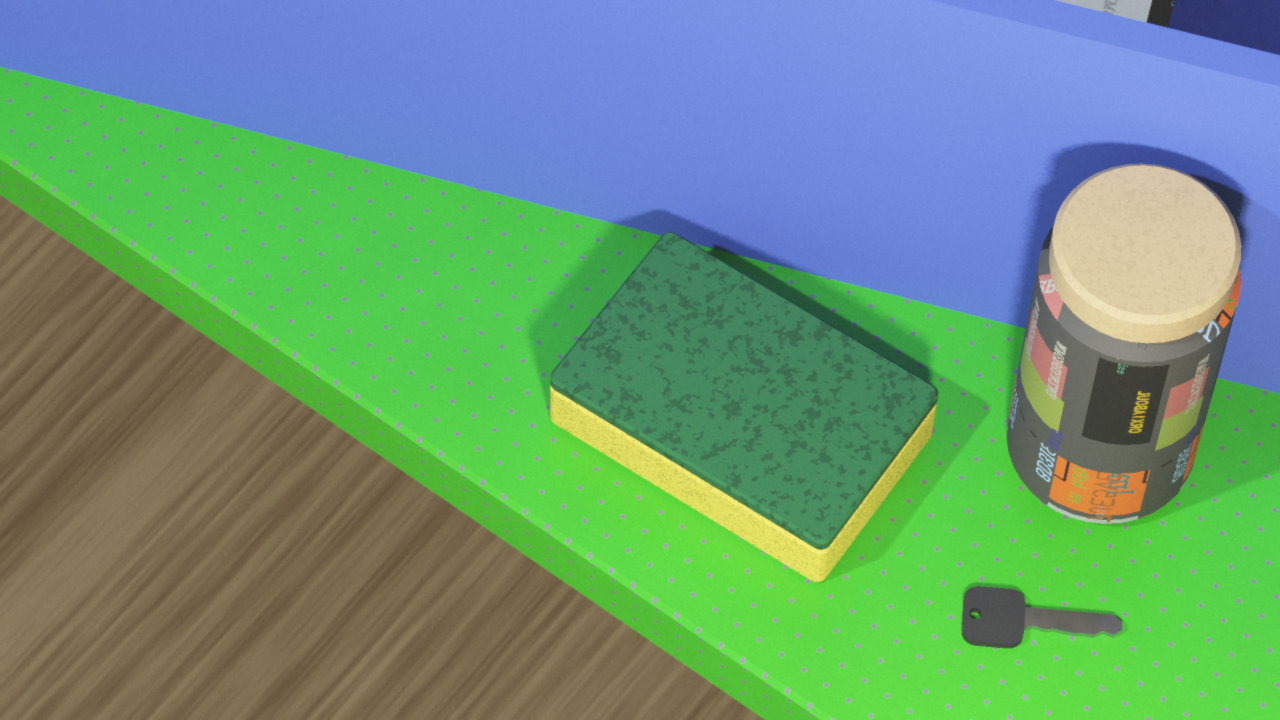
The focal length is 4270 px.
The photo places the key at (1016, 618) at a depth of 1.35 meters.
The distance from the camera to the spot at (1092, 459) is 1.33 meters.
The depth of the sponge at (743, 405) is 1.36 meters.
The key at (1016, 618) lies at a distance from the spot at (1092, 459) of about 0.06 meters.
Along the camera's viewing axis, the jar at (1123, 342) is 1.28 meters out.
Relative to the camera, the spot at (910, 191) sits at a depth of 1.36 meters.
